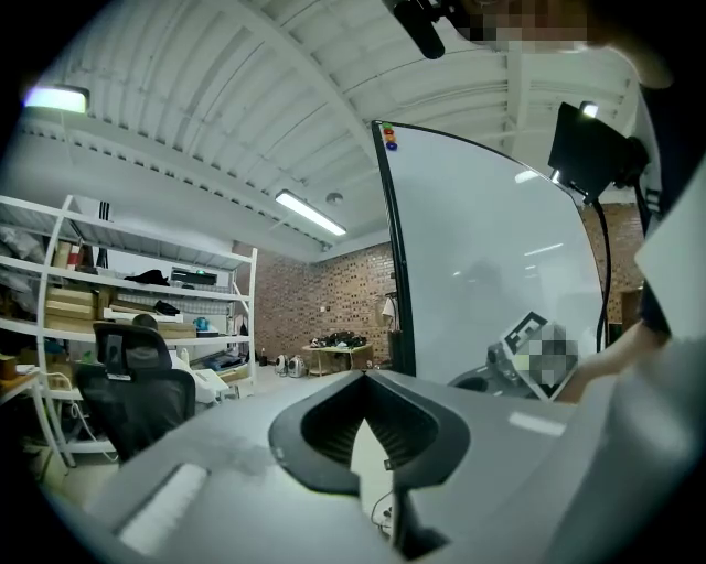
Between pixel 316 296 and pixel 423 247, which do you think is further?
pixel 316 296

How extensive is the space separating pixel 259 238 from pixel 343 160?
1.70 m

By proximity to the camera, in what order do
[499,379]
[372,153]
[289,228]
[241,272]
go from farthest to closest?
[241,272], [289,228], [372,153], [499,379]

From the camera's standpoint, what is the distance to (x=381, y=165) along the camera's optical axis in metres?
0.32

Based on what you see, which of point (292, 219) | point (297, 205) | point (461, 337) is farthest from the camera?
point (292, 219)

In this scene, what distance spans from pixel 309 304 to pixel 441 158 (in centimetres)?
338.4

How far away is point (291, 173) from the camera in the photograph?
1651mm

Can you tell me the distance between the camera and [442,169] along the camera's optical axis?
13.26 inches

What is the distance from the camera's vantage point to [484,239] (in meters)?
0.31

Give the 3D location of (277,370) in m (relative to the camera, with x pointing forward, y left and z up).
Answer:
(3.114, 1.700, -1.787)

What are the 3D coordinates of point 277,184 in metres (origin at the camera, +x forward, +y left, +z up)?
(1.787, 1.009, 1.284)

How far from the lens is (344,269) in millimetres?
3086

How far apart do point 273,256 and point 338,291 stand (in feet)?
8.18

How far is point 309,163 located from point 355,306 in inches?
87.31

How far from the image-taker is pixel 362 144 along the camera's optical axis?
1.23m

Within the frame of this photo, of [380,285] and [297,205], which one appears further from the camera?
[380,285]

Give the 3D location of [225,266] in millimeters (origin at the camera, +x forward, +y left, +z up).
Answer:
(1639, 1537, 238)

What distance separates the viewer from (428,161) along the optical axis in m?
0.34

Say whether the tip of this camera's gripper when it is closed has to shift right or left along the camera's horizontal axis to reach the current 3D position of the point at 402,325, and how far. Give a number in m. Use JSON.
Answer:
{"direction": "right", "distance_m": 0.063}

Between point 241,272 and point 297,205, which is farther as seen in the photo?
point 241,272

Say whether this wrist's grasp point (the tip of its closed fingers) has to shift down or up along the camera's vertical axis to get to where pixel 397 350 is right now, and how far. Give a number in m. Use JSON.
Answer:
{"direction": "down", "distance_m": 0.049}

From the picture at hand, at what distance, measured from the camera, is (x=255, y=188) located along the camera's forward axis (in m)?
1.78

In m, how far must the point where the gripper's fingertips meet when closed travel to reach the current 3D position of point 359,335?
2.78

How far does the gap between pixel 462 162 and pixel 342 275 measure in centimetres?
280.3

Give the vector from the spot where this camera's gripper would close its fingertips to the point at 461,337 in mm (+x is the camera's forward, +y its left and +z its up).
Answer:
(158, -180, -40)

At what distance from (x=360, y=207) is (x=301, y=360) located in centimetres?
299.1

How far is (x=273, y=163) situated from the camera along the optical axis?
1.47 metres
